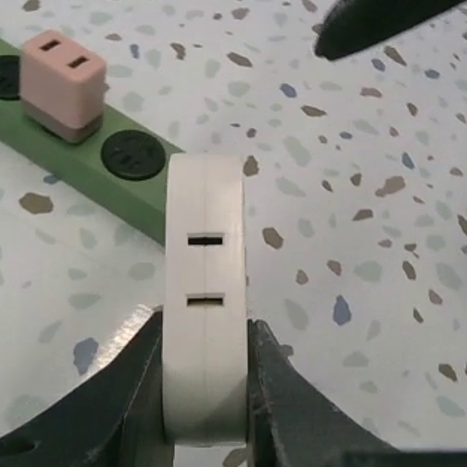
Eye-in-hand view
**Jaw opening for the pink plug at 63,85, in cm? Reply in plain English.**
About 4.7 centimetres.

